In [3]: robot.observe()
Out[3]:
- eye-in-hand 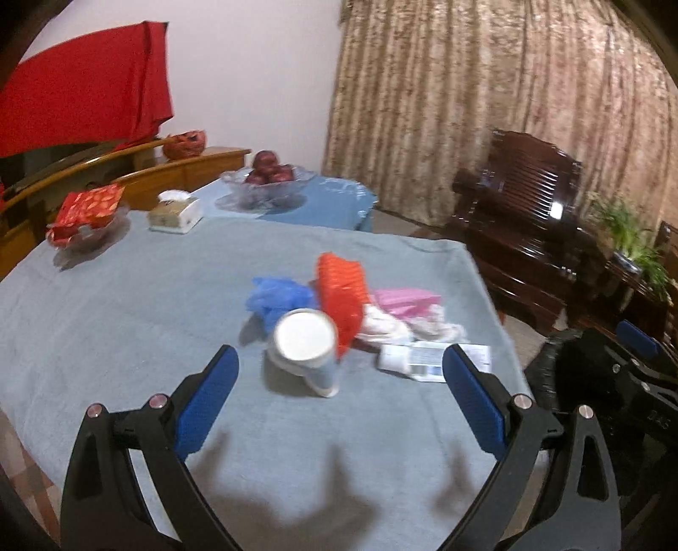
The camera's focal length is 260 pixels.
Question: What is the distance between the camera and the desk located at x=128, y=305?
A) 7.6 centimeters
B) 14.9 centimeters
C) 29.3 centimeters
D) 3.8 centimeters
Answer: C) 29.3 centimeters

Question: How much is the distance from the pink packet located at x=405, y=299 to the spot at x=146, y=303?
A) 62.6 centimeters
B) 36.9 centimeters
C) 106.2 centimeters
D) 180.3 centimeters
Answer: B) 36.9 centimeters

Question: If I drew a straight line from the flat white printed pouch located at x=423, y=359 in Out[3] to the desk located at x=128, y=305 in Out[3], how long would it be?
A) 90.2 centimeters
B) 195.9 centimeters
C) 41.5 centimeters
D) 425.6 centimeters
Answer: C) 41.5 centimeters

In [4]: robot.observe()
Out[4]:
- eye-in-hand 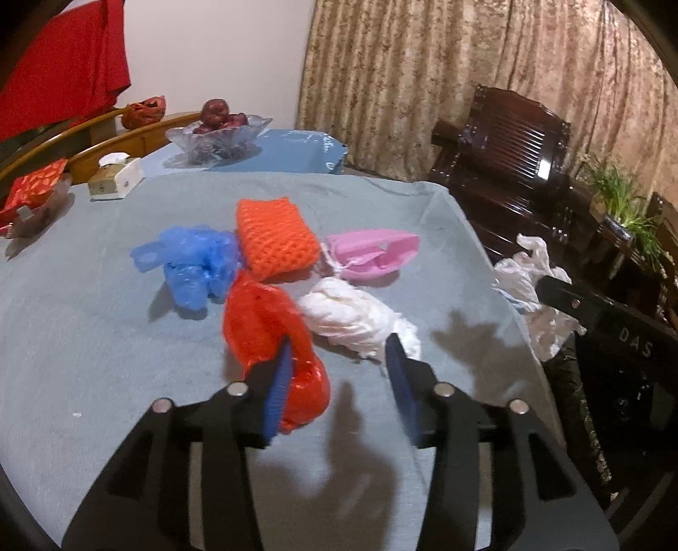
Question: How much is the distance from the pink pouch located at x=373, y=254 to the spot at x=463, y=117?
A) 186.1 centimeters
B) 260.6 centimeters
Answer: A) 186.1 centimeters

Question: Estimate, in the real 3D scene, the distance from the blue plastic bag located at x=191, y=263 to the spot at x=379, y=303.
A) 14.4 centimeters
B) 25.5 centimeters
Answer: A) 14.4 centimeters

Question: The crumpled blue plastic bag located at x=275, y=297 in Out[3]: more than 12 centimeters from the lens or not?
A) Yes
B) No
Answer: A) Yes

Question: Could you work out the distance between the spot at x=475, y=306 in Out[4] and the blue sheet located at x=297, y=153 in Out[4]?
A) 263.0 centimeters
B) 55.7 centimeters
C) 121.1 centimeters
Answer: B) 55.7 centimeters

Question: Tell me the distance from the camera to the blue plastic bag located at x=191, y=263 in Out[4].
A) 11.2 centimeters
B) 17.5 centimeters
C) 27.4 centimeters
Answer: B) 17.5 centimeters

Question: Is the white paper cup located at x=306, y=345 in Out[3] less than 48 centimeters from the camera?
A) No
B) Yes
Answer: B) Yes

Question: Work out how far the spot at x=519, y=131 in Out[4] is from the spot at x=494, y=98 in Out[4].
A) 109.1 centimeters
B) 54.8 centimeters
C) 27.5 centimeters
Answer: C) 27.5 centimeters

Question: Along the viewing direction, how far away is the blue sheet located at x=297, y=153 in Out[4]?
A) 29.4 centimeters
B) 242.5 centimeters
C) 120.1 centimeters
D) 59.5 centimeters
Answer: D) 59.5 centimeters

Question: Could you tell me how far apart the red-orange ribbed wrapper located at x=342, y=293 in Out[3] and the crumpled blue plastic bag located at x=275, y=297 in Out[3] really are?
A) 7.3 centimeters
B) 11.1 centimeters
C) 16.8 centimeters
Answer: A) 7.3 centimeters

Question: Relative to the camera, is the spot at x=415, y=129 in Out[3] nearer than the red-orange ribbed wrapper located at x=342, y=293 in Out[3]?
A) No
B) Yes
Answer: A) No

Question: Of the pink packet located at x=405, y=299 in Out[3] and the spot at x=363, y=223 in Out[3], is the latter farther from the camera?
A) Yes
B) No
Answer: A) Yes

